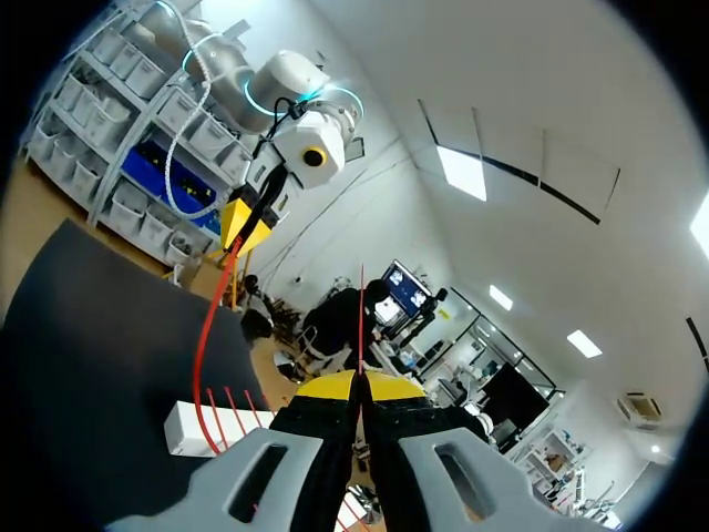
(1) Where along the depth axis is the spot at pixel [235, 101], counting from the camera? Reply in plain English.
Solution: The spot at pixel [235, 101] is at a depth of 283 millimetres.
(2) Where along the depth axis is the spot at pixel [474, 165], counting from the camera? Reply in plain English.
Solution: The spot at pixel [474, 165] is at a depth of 1918 millimetres.
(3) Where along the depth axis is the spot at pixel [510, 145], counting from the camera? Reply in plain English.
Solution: The spot at pixel [510, 145] is at a depth of 1341 millimetres.
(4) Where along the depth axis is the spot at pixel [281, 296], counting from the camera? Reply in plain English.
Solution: The spot at pixel [281, 296] is at a depth of 2963 millimetres.
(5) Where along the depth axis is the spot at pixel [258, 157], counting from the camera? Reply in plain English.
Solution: The spot at pixel [258, 157] is at a depth of 213 millimetres.
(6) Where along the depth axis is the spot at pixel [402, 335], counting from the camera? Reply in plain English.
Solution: The spot at pixel [402, 335] is at a depth of 3366 millimetres.
